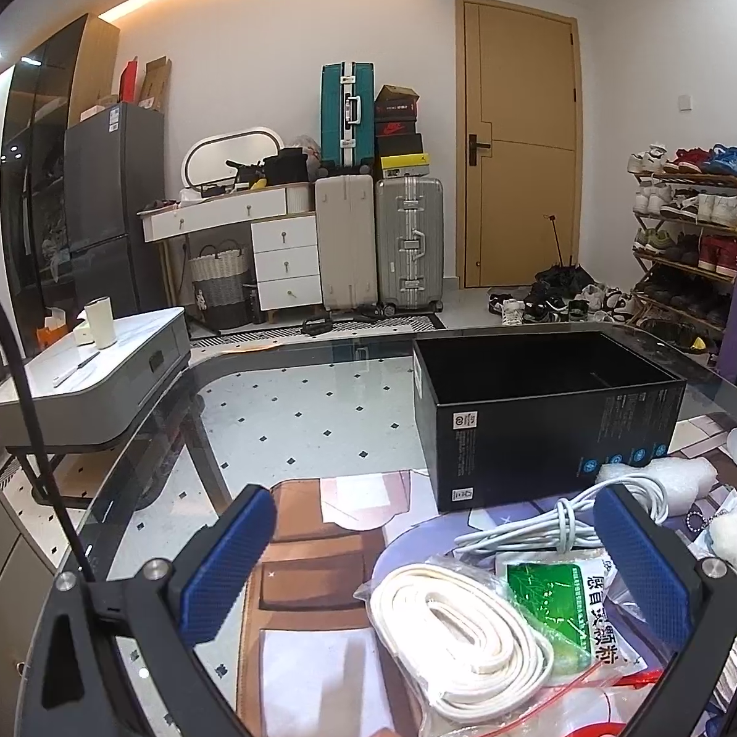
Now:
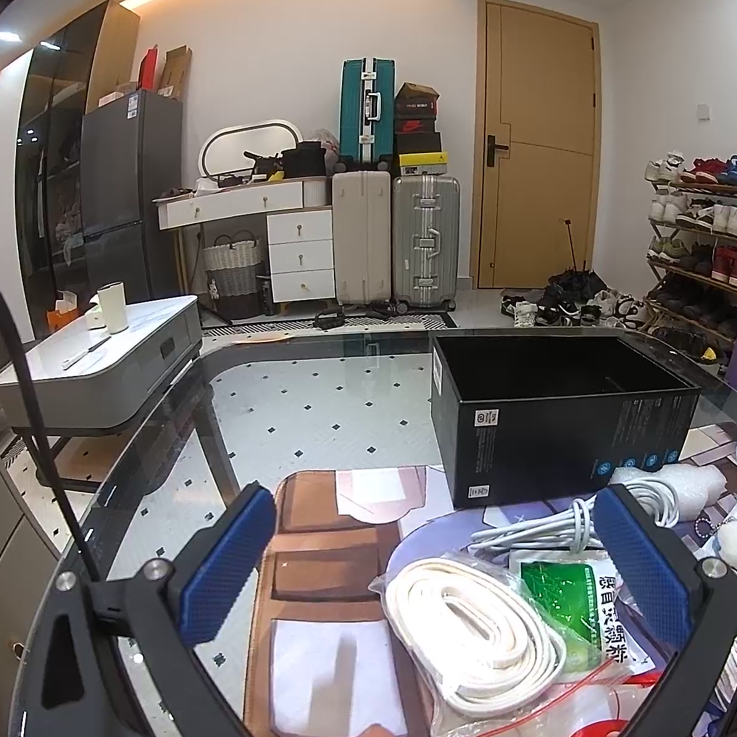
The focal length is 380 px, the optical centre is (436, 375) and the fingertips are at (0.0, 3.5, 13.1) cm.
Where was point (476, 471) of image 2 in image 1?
[459, 474]
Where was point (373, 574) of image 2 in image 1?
[358, 581]
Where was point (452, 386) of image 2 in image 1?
[431, 390]
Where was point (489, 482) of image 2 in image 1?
[472, 484]
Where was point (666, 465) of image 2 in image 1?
[655, 460]
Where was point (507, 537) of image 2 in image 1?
[491, 540]
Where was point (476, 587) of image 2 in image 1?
[460, 592]
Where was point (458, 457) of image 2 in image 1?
[439, 460]
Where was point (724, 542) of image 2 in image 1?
[716, 536]
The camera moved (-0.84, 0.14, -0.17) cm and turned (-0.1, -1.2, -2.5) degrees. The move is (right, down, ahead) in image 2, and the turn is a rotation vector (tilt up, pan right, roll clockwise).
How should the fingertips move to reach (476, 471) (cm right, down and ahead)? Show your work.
Match in image 1: (459, 474)
Lens distortion: too large to triangulate
Estimated depth ≈ 21.8 cm
Right of the camera = (x - centre x) × depth / focal length = (476 - 436) × 21.8 / 380 = 2.3 cm
Down from the camera = (y - centre y) × depth / focal length = (471 - 375) × 21.8 / 380 = 5.5 cm
Offset = (right, down, depth) - fingertips = (2.3, 5.5, 21.8) - (0.0, 3.5, 13.1) = (2.3, 2.0, 8.7) cm
If I closed now, would that point be between the fingertips? no
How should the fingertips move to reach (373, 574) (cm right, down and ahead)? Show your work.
Match in image 1: (358, 581)
Lens distortion: too large to triangulate
Estimated depth ≈ 18.1 cm
Right of the camera ≈ -3.4 cm
Down from the camera ≈ 10.6 cm
Offset = (right, down, depth) - fingertips = (-3.4, 10.6, 18.1) - (0.0, 3.5, 13.1) = (-3.4, 7.1, 5.0) cm
If I closed now, would that point be between the fingertips? no
